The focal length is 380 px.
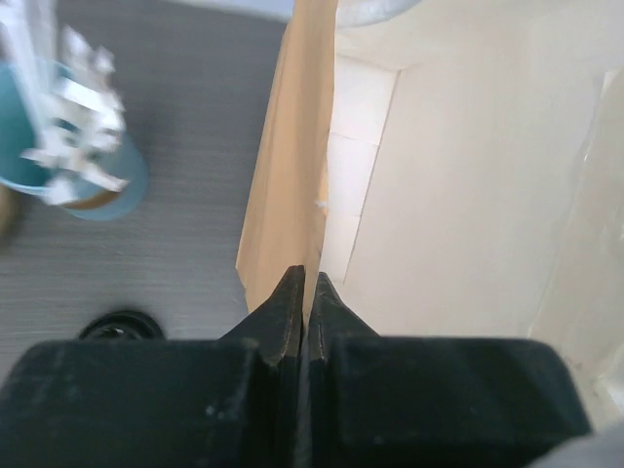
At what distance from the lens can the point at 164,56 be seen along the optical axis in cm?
48.4

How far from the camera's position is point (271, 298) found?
0.356 feet

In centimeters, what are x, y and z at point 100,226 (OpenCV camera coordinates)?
(-24.7, -0.8, 44.1)

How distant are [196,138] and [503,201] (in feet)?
1.188

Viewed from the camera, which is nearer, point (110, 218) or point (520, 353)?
point (520, 353)

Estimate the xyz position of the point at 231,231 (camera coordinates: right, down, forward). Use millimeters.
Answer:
(-103, -2, 479)

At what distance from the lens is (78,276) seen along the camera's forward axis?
1.408 ft

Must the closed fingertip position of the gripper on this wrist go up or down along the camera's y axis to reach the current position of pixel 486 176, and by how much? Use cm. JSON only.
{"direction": "up", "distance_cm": 6.3}

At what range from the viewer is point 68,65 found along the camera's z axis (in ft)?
0.849

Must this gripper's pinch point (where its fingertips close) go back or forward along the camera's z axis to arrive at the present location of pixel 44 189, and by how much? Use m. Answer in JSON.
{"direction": "forward", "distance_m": 0.149}

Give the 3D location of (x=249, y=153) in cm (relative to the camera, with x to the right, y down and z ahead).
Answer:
(-8.4, -10.4, 49.7)

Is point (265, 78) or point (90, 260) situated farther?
point (265, 78)

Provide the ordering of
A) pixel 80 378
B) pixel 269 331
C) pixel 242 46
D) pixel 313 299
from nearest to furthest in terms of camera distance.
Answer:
pixel 80 378, pixel 269 331, pixel 313 299, pixel 242 46

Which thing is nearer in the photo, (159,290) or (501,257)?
(501,257)

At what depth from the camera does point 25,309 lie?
41.2 cm

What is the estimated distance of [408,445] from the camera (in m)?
0.029

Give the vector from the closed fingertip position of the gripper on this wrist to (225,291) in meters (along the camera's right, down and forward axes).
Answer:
(-0.105, 0.053, 0.319)

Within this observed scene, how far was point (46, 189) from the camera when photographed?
0.297m

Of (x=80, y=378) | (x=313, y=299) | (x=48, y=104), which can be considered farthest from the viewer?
(x=48, y=104)

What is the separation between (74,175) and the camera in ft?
0.975

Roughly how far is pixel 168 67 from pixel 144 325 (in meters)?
0.319

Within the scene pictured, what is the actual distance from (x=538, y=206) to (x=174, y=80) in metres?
0.437

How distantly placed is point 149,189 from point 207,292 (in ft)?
0.466

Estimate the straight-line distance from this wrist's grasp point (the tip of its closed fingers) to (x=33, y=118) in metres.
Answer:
0.329

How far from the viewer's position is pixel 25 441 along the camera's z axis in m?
0.029

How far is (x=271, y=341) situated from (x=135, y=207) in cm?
43.0
